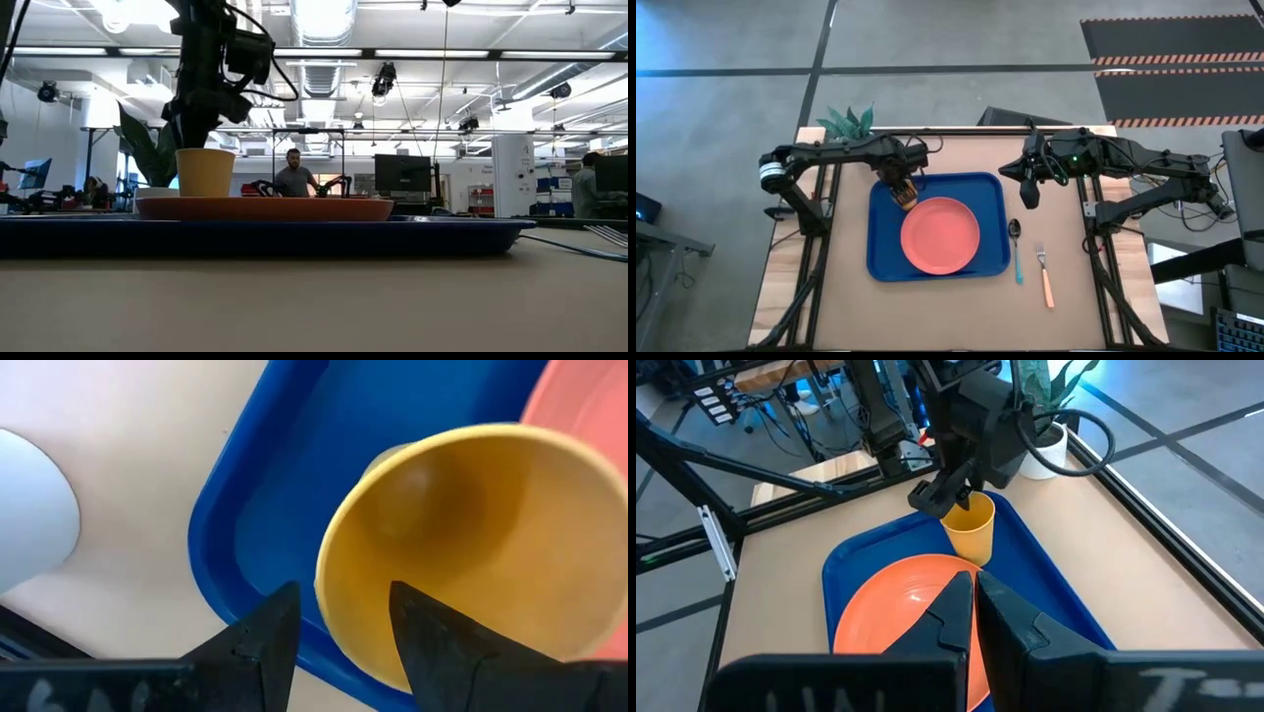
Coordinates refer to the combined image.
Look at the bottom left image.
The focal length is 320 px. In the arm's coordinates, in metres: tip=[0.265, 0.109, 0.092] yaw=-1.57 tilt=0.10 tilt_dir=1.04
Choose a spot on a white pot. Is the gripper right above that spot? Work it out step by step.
White pot: pixel (28, 506)
Where the gripper would land: (346, 522)
Offset right in the image ≈ -0.193 m
Offset up in the image ≈ 0.014 m
Image right, in the arm's axes = (cos(yaw), sin(yaw)) = (cos(-1.57), sin(-1.57)) = (0.001, -1.000)
Image up, in the arm's axes = (-sin(yaw), cos(yaw)) = (1.000, 0.001)
Move = offset right × image right + offset up × image up = -0.193 × (0.001, -1.000) + 0.014 × (1.000, 0.001) = (0.014, 0.193) m
Goal = tip + move = (0.265, 0.109) + (0.014, 0.193) = (0.279, 0.302) m
Distance to move = √(0.014² + 0.193²) = 0.194 m
Lined up (within 0.02 m)? 0.194 ≥ 0.02, so no
